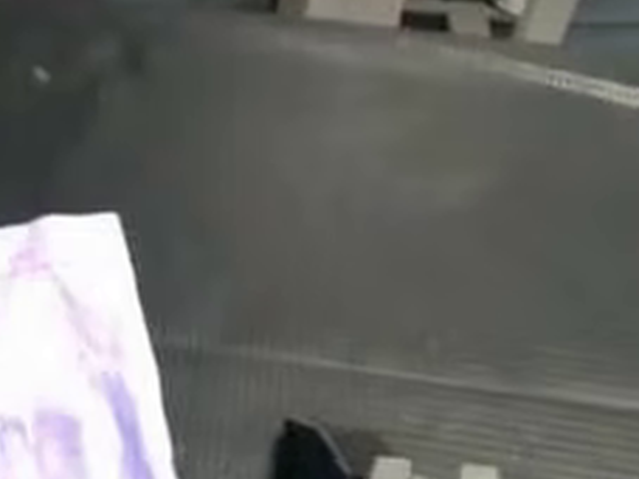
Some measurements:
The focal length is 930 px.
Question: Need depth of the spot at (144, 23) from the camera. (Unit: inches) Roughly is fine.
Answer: 14 inches.

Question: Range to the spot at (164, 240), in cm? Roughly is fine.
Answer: 27 centimetres.

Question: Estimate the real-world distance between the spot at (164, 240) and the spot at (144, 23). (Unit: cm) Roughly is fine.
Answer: 11 centimetres.

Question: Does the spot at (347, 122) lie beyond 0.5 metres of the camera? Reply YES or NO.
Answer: NO.

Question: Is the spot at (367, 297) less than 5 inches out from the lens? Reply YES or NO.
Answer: NO.

